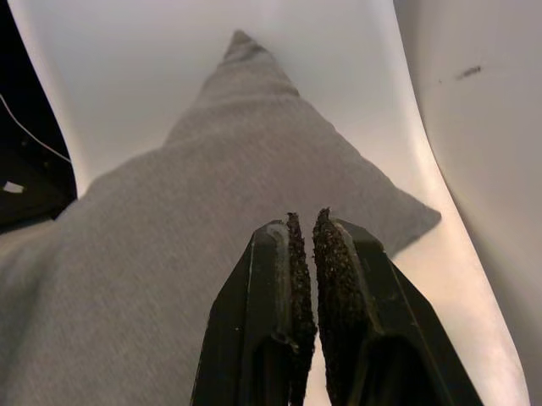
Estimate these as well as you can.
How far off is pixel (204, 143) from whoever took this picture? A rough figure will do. Approximately 11 inches.
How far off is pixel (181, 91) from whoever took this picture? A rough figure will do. Approximately 14 inches.
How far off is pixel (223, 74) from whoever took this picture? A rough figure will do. Approximately 13 inches.
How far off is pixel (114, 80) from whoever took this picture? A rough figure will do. Approximately 14 inches.
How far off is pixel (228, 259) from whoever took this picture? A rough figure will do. Approximately 10 inches.
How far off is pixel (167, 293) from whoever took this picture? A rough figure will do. Approximately 9 inches.
